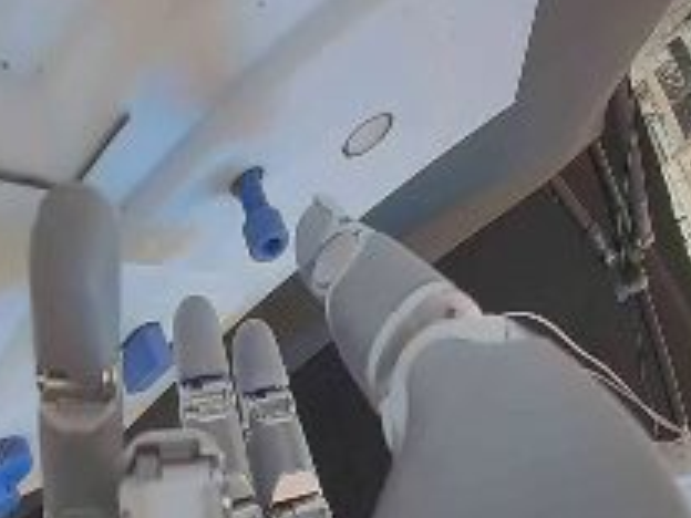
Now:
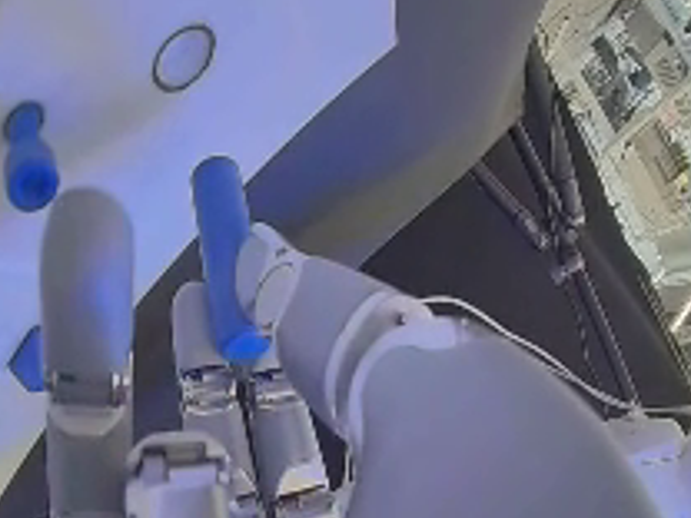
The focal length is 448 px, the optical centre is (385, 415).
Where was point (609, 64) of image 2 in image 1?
[684, 68]
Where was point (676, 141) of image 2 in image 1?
out of view
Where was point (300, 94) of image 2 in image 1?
[435, 146]
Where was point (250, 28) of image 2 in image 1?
[416, 108]
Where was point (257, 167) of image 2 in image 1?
[383, 197]
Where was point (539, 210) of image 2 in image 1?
[610, 228]
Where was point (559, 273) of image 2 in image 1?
[623, 291]
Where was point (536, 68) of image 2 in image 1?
[621, 93]
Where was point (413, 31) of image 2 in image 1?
[529, 88]
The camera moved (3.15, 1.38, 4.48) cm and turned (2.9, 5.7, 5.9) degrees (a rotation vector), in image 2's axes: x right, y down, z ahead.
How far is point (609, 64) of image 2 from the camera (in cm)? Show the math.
In image 1: (684, 68)
Lens distortion: too large to triangulate
Depth by eye ≈ 246.5 cm
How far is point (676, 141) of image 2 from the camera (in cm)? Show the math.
In image 1: out of view, so can't triangulate
Depth by eye ≈ 252.6 cm
